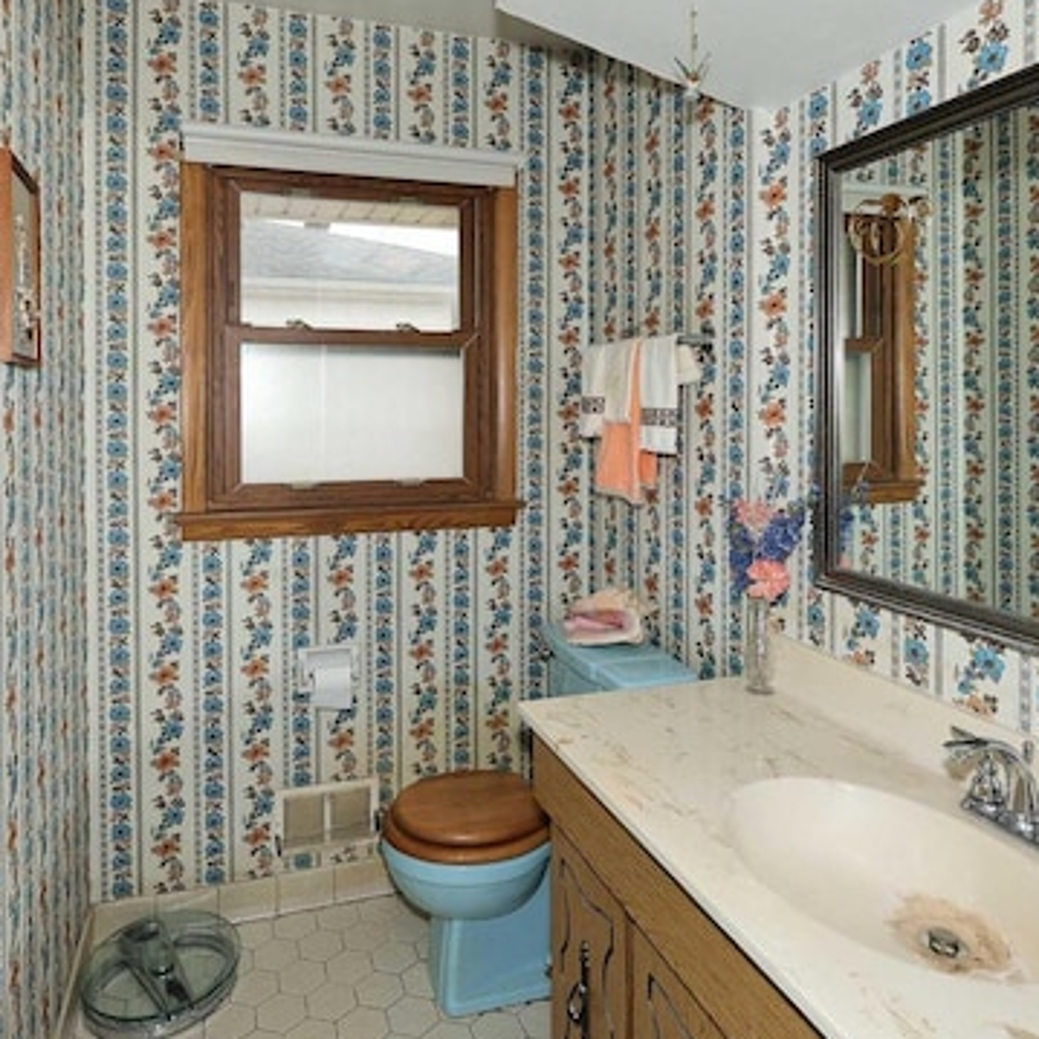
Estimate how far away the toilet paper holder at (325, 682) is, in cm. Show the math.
Endpoints: (329, 646), (329, 710)
Real size ≈ 18.8 cm
Size in the image = 710 - 646 = 64 px
Focal length ≈ 830 px
Distance from the camera = focal length * real size / size in the image = 830 * 18.8 / 64 = 243.8 cm
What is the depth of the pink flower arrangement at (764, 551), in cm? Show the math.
Endpoints: (770, 503), (771, 603)
Real size ≈ 20.4 cm
Size in the image = sqrt((771 - 770)^2 + (603 - 503)^2) = 100 px
Distance from the camera = focal length * real size / size in the image = 830 * 20.4 / 100 = 169.3 cm
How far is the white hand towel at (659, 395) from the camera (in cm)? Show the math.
Endpoints: (659, 336), (659, 454)
Real size ≈ 29.8 cm
Size in the image = 454 - 336 = 118 px
Distance from the camera = focal length * real size / size in the image = 830 * 29.8 / 118 = 209.6 cm
